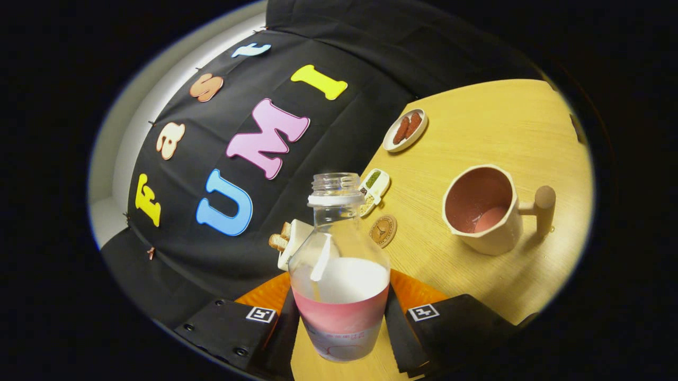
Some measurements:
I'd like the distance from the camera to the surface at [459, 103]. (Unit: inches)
16.6 in
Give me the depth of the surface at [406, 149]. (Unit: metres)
0.553 m
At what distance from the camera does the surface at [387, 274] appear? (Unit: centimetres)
9.2 cm
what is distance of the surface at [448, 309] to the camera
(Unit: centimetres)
5.8 cm
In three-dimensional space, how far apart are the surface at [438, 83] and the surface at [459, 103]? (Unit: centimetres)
42.5 cm
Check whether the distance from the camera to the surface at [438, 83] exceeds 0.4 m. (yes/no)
yes
